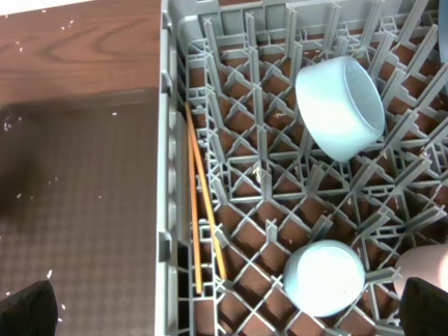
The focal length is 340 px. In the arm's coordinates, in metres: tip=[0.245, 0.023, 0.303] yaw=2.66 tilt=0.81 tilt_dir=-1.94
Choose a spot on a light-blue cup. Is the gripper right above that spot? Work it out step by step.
Light-blue cup: pixel (326, 274)
Spot straight below the gripper: (261, 315)
Gap right in the image ≈ 0.059 m
Gap up in the image ≈ 0.032 m
Image right, in the arm's axes = (cos(yaw), sin(yaw)) = (cos(2.66), sin(2.66)) = (-0.886, 0.463)
Image up, in the arm's axes = (-sin(yaw), cos(yaw)) = (-0.463, -0.886)
Move = gap right × image right + gap up × image up = 0.059 × (-0.886, 0.463) + 0.032 × (-0.463, -0.886) = (-0.067, -0.001) m
Target = tip + move = (0.245, 0.023) + (-0.067, -0.001) = (0.178, 0.022) m
Length of the move = √((-0.067)² + (-0.001)²) = 0.067 m
Lined up (within 0.02 m)? 0.067 ≥ 0.02, so no
